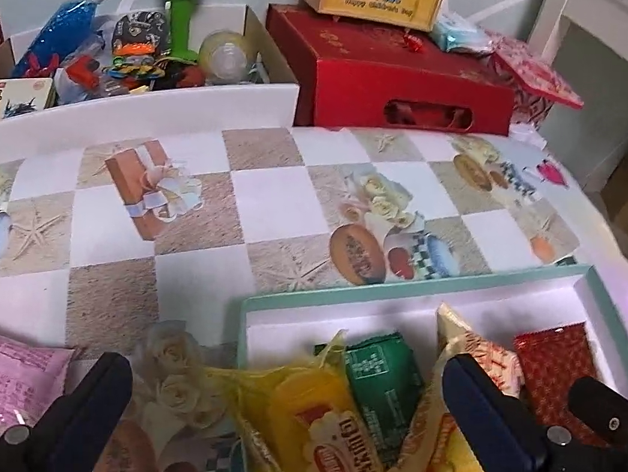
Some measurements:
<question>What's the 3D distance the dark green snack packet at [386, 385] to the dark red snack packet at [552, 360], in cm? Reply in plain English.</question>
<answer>approx 10.9 cm</answer>
